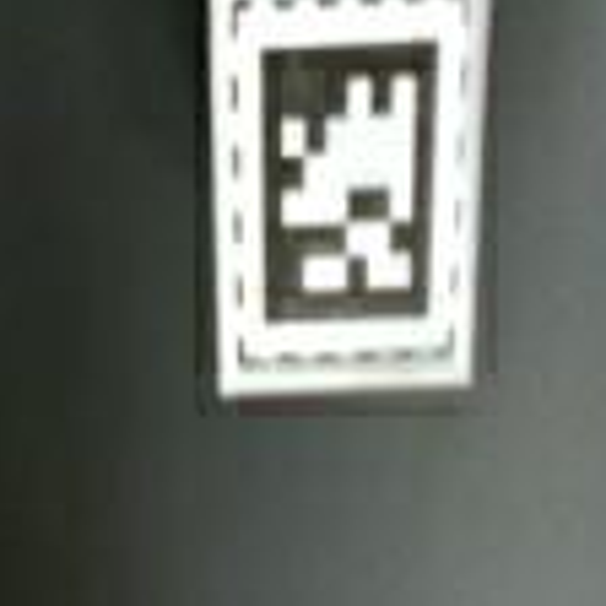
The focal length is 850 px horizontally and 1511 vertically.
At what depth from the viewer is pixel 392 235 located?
0.102m

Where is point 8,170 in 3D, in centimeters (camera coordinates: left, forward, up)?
(4.6, 12.9, 1.1)

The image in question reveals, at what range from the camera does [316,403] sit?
0.471ft

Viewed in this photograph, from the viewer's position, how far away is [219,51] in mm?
94

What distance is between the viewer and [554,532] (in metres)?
0.153

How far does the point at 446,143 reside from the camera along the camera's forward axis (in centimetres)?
9.9

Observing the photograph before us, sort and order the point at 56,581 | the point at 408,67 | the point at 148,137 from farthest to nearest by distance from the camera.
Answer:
the point at 56,581 → the point at 148,137 → the point at 408,67

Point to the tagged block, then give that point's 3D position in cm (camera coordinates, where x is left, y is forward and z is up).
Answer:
[343,127], at (-0.5, 9.8, 1.1)

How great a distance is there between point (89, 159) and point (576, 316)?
79mm

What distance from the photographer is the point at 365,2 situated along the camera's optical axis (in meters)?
0.094

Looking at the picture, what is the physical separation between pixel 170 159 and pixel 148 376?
22mm

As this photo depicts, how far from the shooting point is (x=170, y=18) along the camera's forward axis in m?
0.124

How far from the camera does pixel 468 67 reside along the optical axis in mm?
97

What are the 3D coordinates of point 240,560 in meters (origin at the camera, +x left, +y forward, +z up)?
(0.011, 0.151, -0.025)

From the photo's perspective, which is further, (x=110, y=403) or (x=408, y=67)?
(x=110, y=403)

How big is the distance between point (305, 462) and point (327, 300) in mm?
46

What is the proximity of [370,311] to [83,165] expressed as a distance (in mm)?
51

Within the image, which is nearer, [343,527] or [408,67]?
[408,67]
